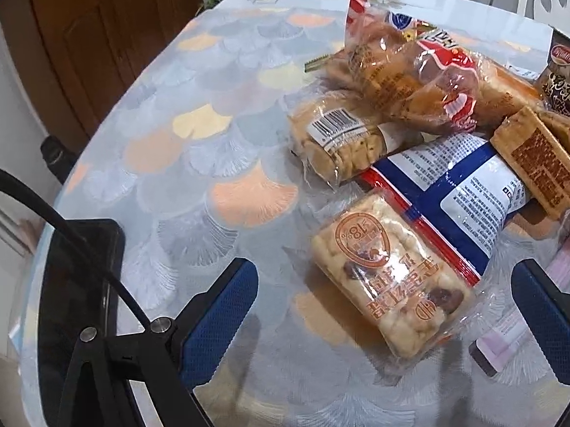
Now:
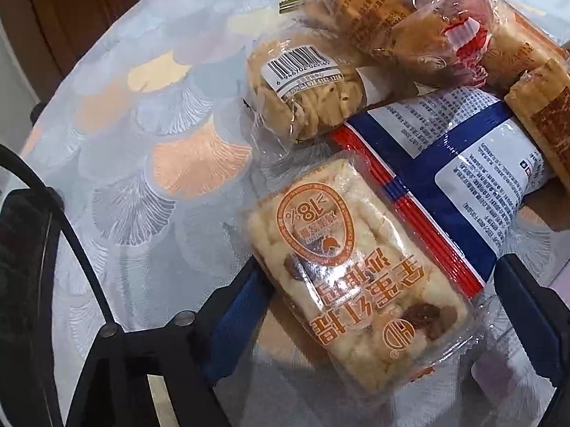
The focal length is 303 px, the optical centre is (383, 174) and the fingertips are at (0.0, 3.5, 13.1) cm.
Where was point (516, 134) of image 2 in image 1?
[500, 167]
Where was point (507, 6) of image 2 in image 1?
[490, 62]
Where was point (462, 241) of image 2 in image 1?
[463, 247]
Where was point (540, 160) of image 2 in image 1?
[520, 185]
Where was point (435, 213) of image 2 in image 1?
[442, 229]
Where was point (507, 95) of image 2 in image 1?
[492, 138]
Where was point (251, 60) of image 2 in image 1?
[295, 119]
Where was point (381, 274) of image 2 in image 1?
[410, 270]
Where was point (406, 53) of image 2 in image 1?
[416, 116]
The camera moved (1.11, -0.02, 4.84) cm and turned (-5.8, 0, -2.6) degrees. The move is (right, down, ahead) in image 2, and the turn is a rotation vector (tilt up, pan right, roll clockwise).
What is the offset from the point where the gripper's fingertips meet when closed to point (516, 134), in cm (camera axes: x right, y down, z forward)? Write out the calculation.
In image 1: (500, 167)
Lens distortion: too large to triangulate
Depth ≈ 13.9 cm
Right of the camera ≈ 6.6 cm
Down from the camera ≈ -2.0 cm
From the fingertips = (right, down, depth) - fingertips = (6.6, -2.0, 13.9) - (0.0, 3.5, 13.1) = (6.6, -5.5, 0.8) cm
Between the fingers? no
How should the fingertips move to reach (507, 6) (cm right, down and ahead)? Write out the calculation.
In image 1: (490, 62)
Lens distortion: too large to triangulate
Depth ≈ 15.4 cm
Right of the camera ≈ 7.6 cm
Down from the camera ≈ -10.3 cm
From the fingertips = (right, down, depth) - fingertips = (7.6, -10.3, 15.4) - (0.0, 3.5, 13.1) = (7.6, -13.8, 2.3) cm
Between the fingers? no
